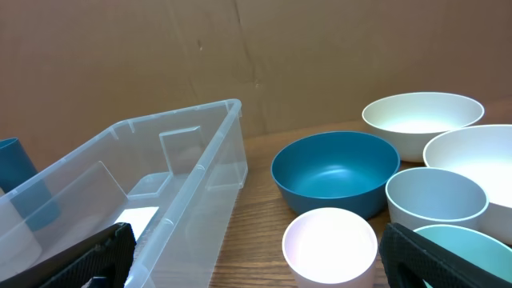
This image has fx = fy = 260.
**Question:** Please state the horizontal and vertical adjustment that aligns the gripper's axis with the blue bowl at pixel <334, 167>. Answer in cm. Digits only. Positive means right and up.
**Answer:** (+13.1, -14.3)

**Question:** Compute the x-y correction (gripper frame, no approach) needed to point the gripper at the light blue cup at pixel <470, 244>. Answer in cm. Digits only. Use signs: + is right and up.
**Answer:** (+15.7, -7.4)

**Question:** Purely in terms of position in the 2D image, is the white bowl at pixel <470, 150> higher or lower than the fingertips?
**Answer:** higher

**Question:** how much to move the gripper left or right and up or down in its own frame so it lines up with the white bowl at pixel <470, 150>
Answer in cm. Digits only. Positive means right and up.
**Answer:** (+28.8, -8.1)

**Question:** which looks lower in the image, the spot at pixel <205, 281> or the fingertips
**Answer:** the spot at pixel <205, 281>

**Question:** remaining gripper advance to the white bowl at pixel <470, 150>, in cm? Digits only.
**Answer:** 23.9

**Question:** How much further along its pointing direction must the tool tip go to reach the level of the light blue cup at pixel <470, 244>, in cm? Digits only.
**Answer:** 6.9

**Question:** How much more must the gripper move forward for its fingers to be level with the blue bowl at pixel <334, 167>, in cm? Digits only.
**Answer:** 30.0

